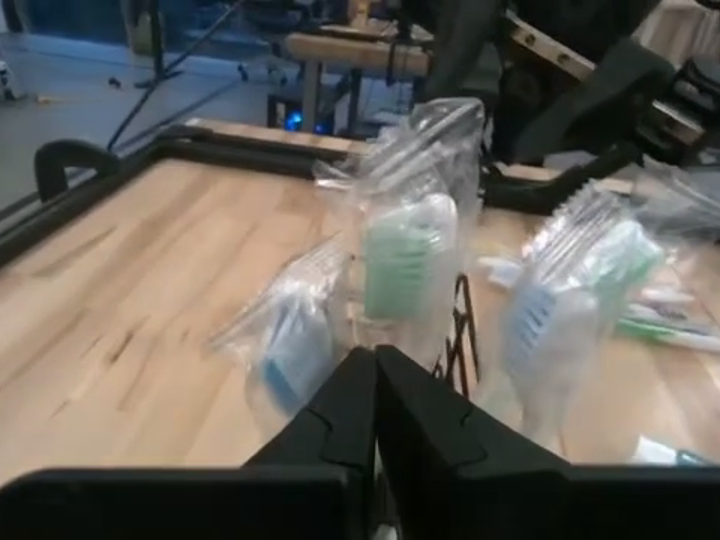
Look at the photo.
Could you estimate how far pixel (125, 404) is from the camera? 11.6 in.
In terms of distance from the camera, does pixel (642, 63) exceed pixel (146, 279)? No.
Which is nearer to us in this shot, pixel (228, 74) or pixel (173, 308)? Pixel (173, 308).
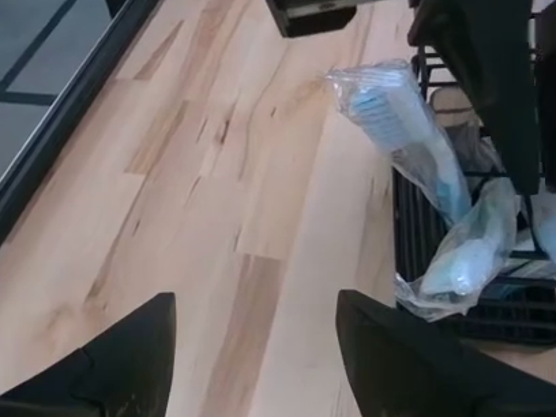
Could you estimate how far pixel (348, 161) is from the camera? 13.6 in.
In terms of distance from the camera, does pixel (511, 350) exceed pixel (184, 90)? No.
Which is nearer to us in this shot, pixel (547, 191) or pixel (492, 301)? Pixel (547, 191).
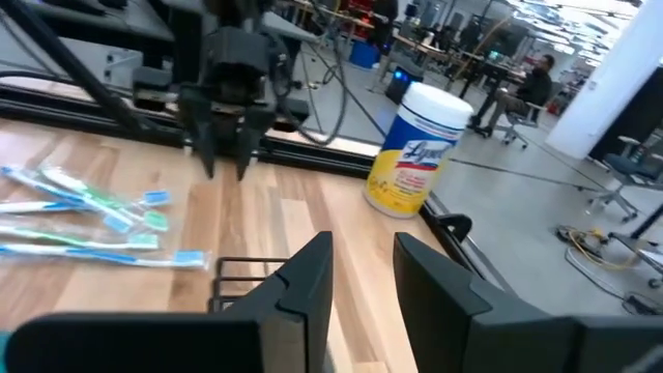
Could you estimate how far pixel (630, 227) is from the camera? 146.0 in.
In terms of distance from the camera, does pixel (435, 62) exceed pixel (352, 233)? Yes.
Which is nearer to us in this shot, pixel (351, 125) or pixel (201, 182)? Pixel (201, 182).
